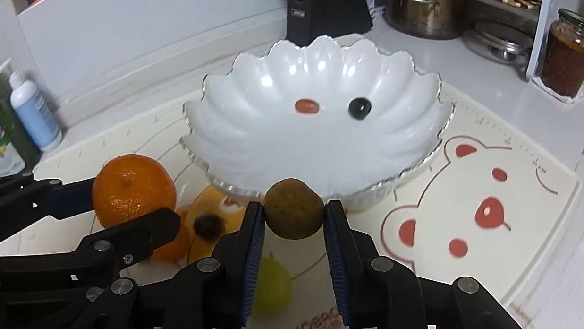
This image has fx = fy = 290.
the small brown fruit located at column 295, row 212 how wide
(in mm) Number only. 26
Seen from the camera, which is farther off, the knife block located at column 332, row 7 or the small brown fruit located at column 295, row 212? knife block
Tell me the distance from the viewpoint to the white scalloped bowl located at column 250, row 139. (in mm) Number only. 346
